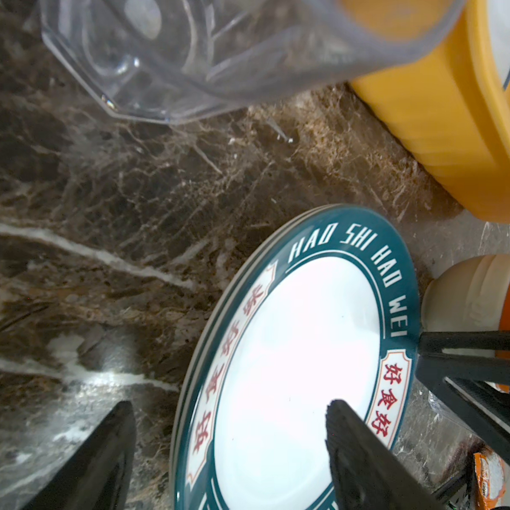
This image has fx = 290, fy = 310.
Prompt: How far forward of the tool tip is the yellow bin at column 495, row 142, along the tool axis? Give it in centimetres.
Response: 10.5 centimetres in the pointing direction.

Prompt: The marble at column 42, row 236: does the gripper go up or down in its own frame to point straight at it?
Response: In gripper coordinates, the vertical direction toward the marble at column 42, row 236 is up.

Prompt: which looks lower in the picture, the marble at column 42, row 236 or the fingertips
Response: The fingertips are lower in the picture.

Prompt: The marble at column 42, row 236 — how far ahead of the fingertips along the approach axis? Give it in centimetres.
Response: Looks like 2.7 centimetres.

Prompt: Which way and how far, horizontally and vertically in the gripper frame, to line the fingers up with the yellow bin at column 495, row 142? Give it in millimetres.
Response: It's 151 millimetres to the right and 69 millimetres up.

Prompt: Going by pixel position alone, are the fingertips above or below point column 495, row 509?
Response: The fingertips appear above point column 495, row 509 in the picture.

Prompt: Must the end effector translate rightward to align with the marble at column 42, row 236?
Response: Nope.

